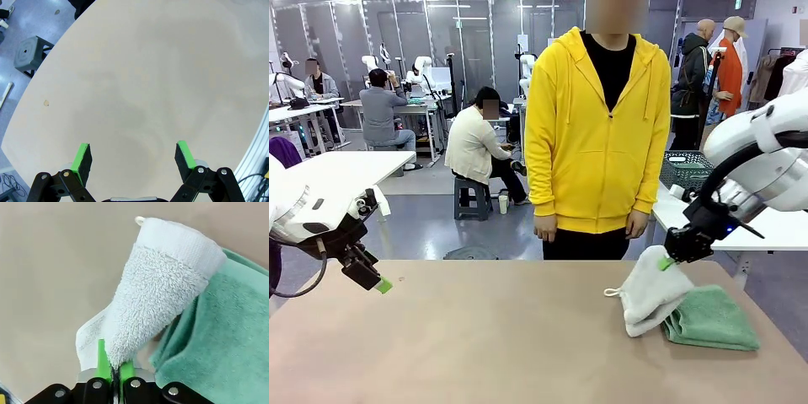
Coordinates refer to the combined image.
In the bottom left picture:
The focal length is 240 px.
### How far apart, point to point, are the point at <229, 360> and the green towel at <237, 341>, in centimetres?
2.5 cm

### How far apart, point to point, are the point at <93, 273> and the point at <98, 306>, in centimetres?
4.9 cm

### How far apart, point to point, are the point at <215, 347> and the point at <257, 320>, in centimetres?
5.6 cm

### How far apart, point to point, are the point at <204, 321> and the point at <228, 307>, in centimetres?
3.2 cm

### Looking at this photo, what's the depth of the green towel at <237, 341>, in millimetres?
249 mm

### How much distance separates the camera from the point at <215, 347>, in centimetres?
26.0 cm

